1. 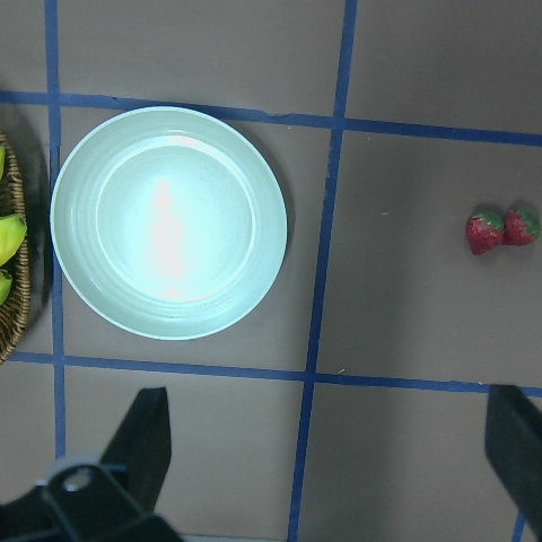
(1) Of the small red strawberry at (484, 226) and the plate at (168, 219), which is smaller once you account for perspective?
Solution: The small red strawberry
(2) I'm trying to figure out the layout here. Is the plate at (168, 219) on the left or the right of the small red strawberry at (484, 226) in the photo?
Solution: Left
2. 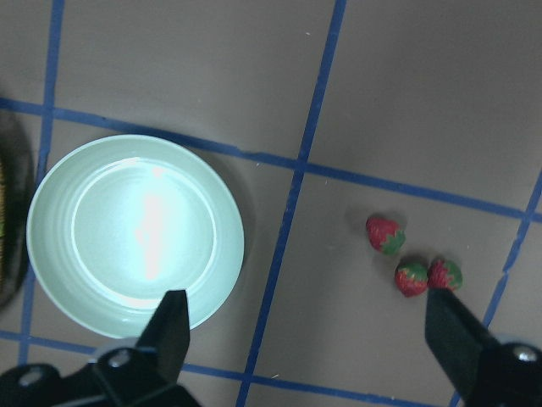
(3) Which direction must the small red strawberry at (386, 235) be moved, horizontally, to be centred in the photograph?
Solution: Left
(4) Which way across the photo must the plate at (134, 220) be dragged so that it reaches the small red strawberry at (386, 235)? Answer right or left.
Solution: Right
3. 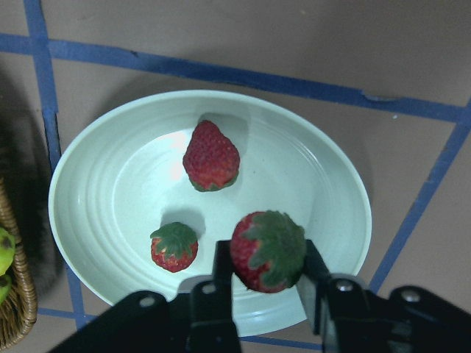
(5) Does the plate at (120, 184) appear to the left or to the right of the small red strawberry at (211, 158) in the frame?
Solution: Left
